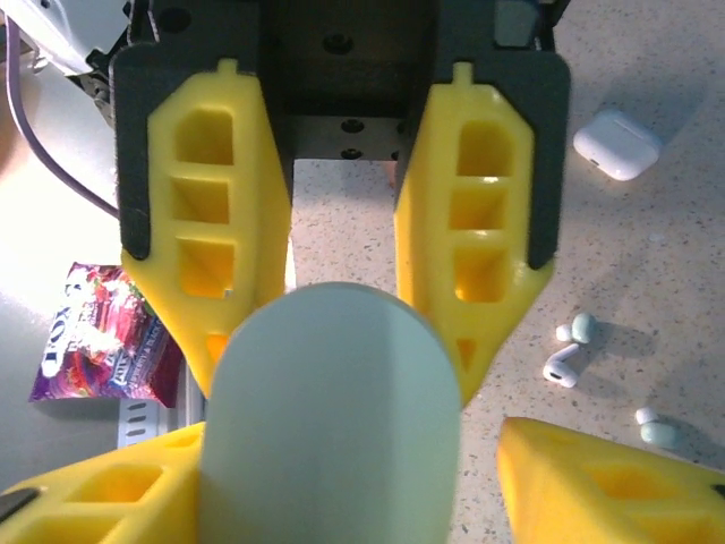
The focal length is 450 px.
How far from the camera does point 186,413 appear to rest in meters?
0.368

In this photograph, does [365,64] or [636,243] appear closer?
[365,64]

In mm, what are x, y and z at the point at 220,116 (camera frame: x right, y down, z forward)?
(-26, -29, 80)

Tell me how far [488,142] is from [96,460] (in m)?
0.089

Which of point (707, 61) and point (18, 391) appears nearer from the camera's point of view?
point (707, 61)

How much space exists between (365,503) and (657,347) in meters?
0.307

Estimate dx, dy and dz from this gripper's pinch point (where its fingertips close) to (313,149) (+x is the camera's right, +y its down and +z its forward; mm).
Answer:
(-17, -74, 44)

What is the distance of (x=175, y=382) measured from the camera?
1.210 feet

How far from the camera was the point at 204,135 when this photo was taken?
3.29 inches

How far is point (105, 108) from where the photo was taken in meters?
0.348

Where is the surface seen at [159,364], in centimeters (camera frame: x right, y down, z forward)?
(-16.7, 7.2, 35.9)

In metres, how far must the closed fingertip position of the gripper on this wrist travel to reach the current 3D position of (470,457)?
0.239

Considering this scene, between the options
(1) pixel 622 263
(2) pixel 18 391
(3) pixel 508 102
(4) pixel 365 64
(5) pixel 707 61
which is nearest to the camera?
(3) pixel 508 102

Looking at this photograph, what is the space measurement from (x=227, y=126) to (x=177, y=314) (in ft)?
0.117

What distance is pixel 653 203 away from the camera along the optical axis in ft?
1.097

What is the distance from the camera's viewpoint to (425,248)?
0.084 meters

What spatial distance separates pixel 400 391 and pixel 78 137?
0.627 m

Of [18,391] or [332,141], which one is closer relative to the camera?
[332,141]

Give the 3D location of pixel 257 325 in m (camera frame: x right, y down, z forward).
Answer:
(-0.016, 0.007, 0.066)

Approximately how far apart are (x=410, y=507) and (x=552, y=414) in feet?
0.887

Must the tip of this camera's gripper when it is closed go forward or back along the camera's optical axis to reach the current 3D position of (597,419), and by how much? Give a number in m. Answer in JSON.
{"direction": "forward", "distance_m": 0.199}

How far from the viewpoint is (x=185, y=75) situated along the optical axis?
3.04 inches

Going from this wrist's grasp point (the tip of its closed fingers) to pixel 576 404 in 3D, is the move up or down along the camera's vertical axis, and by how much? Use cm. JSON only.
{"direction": "down", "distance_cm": 5.2}

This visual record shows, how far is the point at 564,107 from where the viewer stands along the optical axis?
0.080 m

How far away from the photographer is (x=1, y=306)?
470mm

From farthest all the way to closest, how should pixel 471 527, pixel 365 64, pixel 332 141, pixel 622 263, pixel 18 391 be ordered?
pixel 18 391 → pixel 622 263 → pixel 471 527 → pixel 332 141 → pixel 365 64

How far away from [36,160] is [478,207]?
64.5cm
